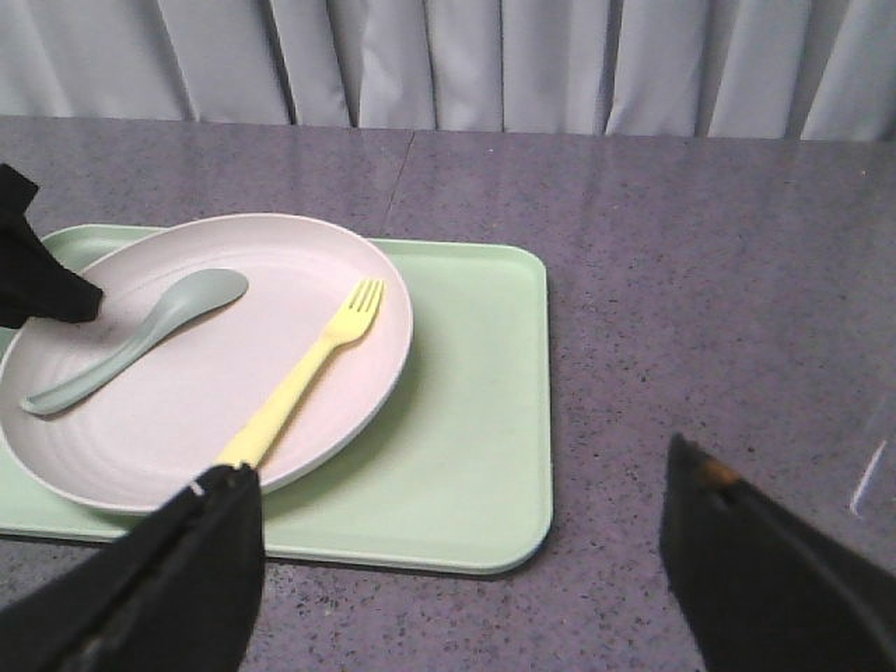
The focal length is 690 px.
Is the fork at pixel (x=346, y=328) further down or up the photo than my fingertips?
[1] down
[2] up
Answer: 2
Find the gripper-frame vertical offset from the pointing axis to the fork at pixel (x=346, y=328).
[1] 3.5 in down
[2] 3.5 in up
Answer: 1
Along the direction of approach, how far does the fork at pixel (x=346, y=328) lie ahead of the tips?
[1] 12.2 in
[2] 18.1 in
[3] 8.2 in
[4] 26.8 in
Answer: 1
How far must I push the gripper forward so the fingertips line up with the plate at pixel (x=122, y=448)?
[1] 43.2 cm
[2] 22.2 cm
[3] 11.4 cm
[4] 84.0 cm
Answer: 2
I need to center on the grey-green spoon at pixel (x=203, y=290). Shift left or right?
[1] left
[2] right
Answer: 1
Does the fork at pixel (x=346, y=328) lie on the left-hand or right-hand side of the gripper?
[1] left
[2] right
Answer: 1
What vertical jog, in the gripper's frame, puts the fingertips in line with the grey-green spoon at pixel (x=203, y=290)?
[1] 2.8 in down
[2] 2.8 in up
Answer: 1
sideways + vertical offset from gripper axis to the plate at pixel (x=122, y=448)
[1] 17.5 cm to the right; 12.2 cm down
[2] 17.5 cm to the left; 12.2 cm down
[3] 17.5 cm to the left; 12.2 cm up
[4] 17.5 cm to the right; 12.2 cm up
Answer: 2
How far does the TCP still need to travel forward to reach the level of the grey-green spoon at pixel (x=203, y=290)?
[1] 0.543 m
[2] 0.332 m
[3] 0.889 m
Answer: 2
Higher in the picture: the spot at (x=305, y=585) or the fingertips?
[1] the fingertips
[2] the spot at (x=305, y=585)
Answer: 1
